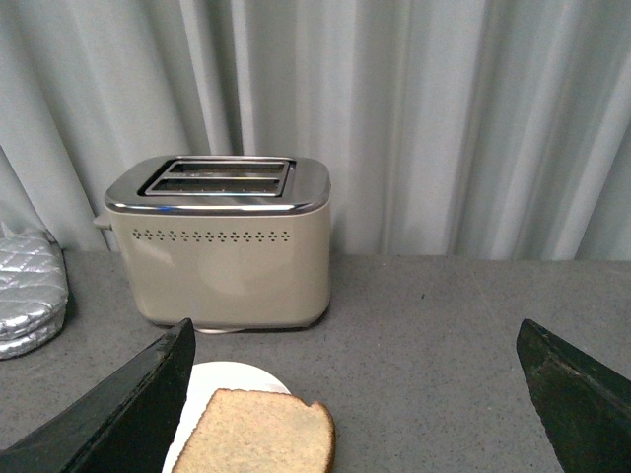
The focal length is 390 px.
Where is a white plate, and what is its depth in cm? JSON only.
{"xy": [231, 374], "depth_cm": 42.8}
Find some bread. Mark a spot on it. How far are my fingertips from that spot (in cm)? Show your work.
Where the fingertips would meet: at (346, 329), depth ≈ 10.0 cm
Bread: at (248, 431), depth ≈ 36.1 cm
Ahead = object depth - fingertip depth = 36.1 - 10.0 = 26.1 cm
Right of the fingertips ≈ -7.0 cm
Down from the fingertips ≈ 15.3 cm
Distance = √(ahead² + right² + down²) = √(26.1² + (-7.0)² + 15.3²) = 31.1 cm
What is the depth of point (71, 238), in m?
0.661
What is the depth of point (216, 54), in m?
0.531
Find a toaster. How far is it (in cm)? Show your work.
Position in the image: (222, 236)
Opposite edges: (117, 243), (328, 243)
Size in pixels = 328 - 117 = 211 px
True size ≈ 23.6 cm
Depth = focal length · true size / size in pixels = 390 · 23.6 / 211 = 43.6 cm
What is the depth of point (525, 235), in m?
0.655
